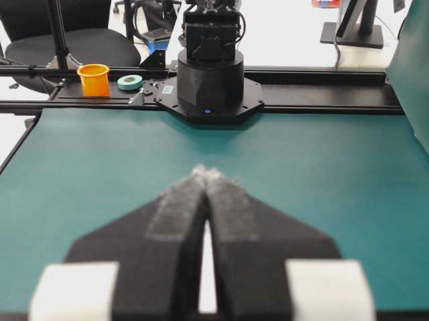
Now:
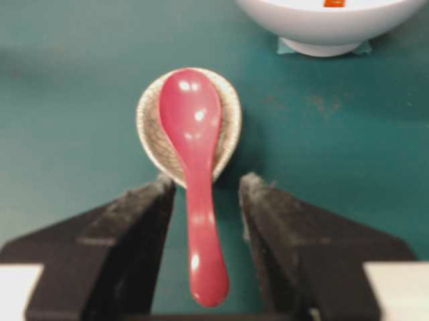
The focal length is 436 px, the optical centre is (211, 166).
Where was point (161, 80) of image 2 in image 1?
out of view
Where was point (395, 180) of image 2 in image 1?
out of view
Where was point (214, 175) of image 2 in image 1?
out of view
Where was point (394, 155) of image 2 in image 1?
out of view
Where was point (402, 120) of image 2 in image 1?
out of view
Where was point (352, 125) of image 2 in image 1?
out of view
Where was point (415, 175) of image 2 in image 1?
out of view
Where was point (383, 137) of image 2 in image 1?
out of view
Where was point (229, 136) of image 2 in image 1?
out of view
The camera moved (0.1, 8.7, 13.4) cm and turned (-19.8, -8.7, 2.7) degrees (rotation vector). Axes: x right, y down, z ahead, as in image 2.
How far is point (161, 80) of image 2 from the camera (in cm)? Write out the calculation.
In image 1: out of view, so can't triangulate
Estimated depth ≈ 28.4 cm
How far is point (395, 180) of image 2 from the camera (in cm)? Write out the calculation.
In image 1: out of view, so can't triangulate
Estimated depth ≈ 25.4 cm
